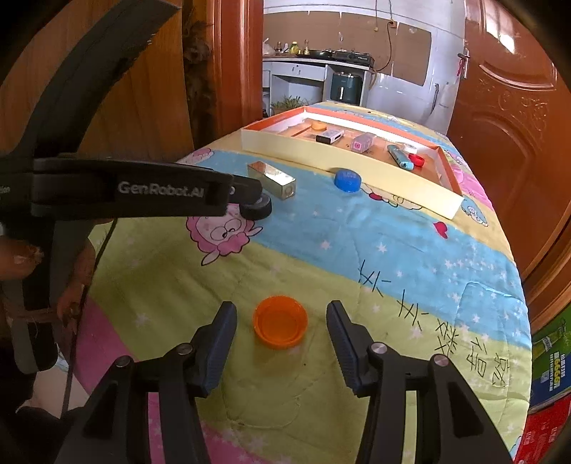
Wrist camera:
<question>Horizontally in the photo, is the path from the tray at (357,168) to the black cap at (258,211) to the right or to the left?</question>
<answer>left</answer>
<question>To end up at the orange cap at (280,321), does the tray at (357,168) have to move farther from the camera or closer to it?</question>
<answer>closer</answer>
<question>Tell me if the orange cap at (280,321) is up or down from the tray at (357,168) in this photo.</question>
<answer>down</answer>
<question>Compared to the black cap at (258,211), is the orange cap at (280,321) down or up on screen?</question>
<answer>down</answer>
<question>Is the width of the orange cap at (280,321) shorter than 0.8 in? Answer yes or no.</question>
<answer>no</answer>
